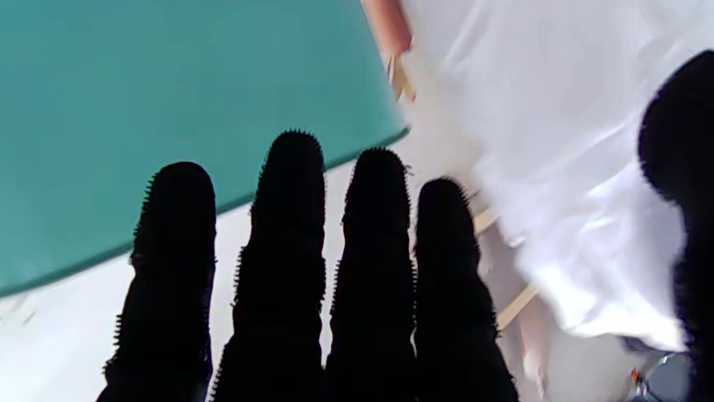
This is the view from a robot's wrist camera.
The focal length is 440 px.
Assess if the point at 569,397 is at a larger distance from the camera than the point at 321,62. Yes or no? Yes.
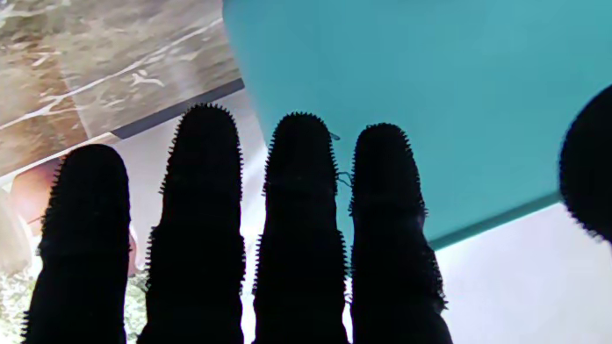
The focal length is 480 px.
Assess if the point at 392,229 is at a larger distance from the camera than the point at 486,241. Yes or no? No.
